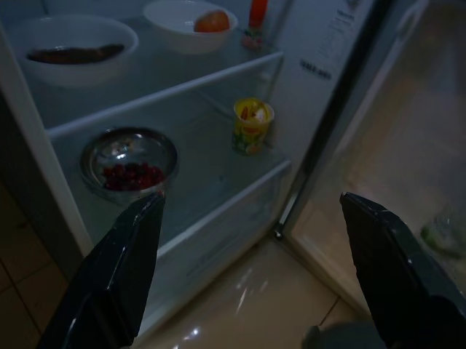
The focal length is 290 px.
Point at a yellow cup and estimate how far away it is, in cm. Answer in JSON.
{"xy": [251, 125], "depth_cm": 58.3}
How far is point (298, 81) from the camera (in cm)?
55.5
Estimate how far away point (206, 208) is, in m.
0.59
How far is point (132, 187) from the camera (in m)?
0.51
